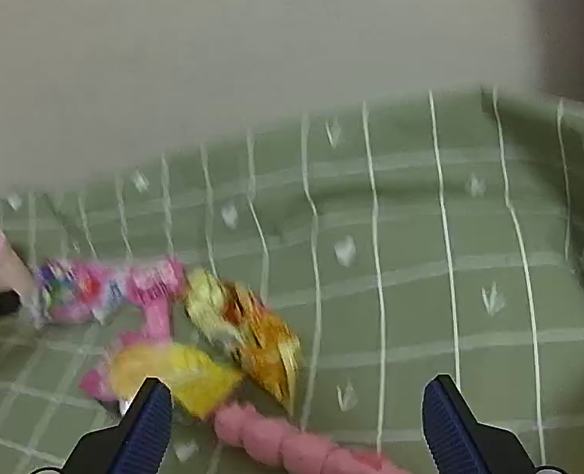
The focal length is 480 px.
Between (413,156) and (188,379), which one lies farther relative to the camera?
(413,156)

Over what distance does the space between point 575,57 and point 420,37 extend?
4.50 inches

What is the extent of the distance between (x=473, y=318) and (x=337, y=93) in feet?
0.625

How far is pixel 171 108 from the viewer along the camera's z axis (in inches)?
15.09

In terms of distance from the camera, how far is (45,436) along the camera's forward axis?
0.958 ft

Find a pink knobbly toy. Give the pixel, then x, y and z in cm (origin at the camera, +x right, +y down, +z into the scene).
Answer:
(335, 466), at (2.2, 11.3, 21.7)

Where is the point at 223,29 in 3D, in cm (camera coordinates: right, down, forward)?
(-5.1, -15.5, 33.4)

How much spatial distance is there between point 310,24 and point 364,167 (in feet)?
0.362

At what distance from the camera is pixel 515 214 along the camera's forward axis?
290 mm

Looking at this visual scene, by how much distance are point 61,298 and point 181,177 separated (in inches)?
6.07

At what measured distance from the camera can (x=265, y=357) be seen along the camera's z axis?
0.907 feet

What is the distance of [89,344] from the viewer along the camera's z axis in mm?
359

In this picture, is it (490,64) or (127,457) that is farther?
(490,64)

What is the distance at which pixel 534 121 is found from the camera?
0.270m

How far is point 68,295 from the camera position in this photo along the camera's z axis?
0.395 metres

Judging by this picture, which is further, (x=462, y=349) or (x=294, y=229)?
(x=294, y=229)

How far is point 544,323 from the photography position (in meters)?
0.242

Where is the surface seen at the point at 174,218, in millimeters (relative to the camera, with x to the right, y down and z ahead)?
(-102, -17, 407)

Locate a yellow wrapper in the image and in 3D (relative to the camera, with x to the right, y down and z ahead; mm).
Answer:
[180, 377], at (-70, 88, 288)
